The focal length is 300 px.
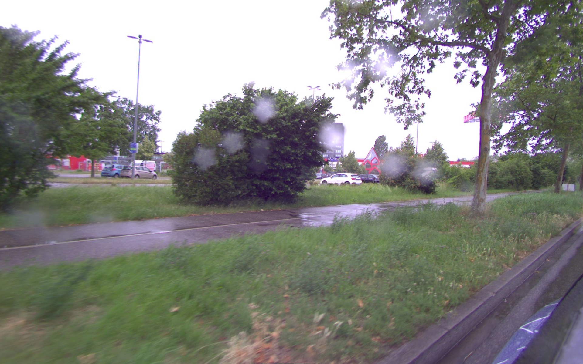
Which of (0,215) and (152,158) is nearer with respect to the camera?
(0,215)

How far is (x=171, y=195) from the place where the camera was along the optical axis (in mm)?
12437

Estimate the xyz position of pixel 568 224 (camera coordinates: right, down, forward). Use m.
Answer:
(8.02, 1.27, 8.62)

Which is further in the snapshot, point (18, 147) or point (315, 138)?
point (315, 138)

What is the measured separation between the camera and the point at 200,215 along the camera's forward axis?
30.4 feet

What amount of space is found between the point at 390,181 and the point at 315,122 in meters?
11.9

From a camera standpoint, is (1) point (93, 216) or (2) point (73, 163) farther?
(2) point (73, 163)

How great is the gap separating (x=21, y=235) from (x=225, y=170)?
5868 mm

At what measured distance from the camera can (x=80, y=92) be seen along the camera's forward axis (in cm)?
781

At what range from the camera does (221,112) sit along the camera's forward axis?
39.0ft

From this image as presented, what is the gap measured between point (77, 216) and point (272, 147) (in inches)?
270

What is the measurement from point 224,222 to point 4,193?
578cm

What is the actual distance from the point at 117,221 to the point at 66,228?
1125 millimetres

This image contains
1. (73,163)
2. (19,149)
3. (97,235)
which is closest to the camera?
(97,235)

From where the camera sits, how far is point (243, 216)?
939 cm

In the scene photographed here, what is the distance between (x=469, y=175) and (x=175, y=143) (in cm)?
2638

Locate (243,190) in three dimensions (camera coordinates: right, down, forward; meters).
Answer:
(-1.67, 0.41, 11.34)

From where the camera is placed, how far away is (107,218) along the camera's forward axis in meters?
7.89

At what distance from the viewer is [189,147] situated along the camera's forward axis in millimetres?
11123

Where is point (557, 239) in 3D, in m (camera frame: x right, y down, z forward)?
(6.02, 1.31, 6.72)

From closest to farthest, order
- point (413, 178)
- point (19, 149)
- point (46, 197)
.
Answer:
1. point (19, 149)
2. point (46, 197)
3. point (413, 178)

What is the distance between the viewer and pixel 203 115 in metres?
12.3

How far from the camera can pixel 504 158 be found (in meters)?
43.5
